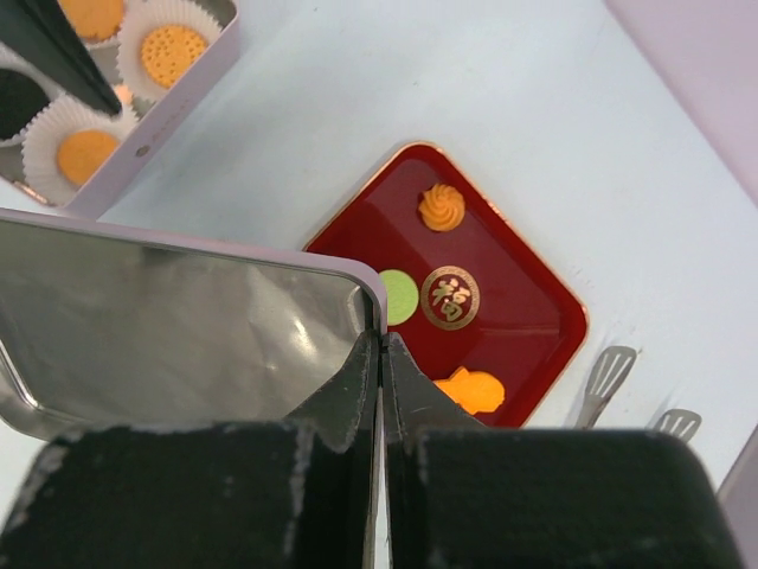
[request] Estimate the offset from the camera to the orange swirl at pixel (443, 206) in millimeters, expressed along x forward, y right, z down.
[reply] (393, 50, -68)
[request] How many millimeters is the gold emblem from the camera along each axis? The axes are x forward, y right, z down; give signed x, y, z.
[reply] (404, 59, 2)
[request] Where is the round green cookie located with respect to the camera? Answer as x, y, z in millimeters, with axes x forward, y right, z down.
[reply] (382, 14, 0)
